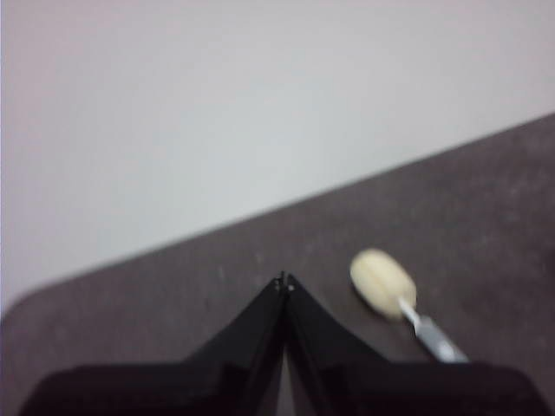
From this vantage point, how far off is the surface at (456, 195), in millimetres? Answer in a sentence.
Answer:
Measured from the camera, the surface at (456, 195) is 670 millimetres away.
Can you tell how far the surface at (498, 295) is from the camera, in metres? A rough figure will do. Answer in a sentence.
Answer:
The depth of the surface at (498, 295) is 0.42 metres.
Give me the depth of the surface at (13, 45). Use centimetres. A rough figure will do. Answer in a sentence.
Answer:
Seen from the camera, the surface at (13, 45) lies at a depth of 61 centimetres.
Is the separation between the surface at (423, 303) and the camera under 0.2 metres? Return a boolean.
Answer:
False
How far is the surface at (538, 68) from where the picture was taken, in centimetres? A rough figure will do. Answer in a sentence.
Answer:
The distance from the camera to the surface at (538, 68) is 90 centimetres.
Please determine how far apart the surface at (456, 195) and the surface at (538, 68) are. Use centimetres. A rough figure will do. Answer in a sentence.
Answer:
The 3D distance between the surface at (456, 195) and the surface at (538, 68) comes to 47 centimetres.
